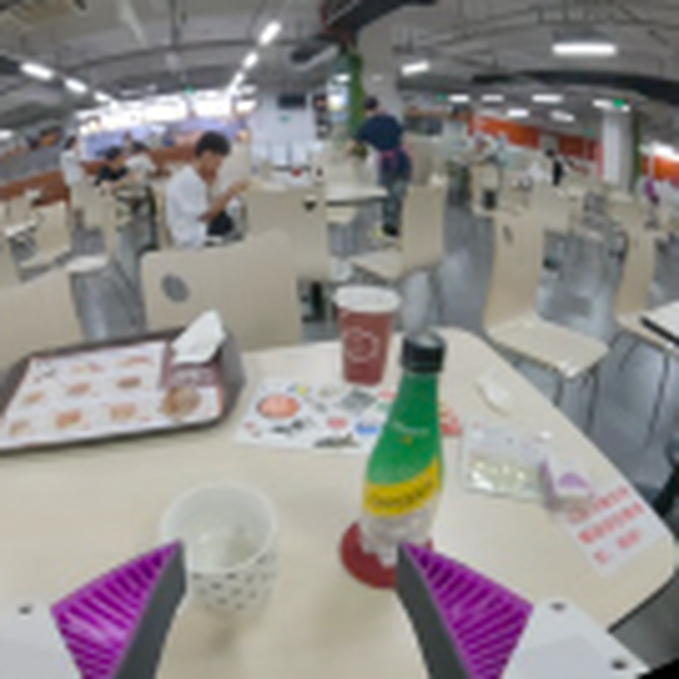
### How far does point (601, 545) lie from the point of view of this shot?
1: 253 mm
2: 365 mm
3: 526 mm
2

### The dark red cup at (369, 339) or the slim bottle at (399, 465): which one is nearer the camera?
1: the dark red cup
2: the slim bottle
2

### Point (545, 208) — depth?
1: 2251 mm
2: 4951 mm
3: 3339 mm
3

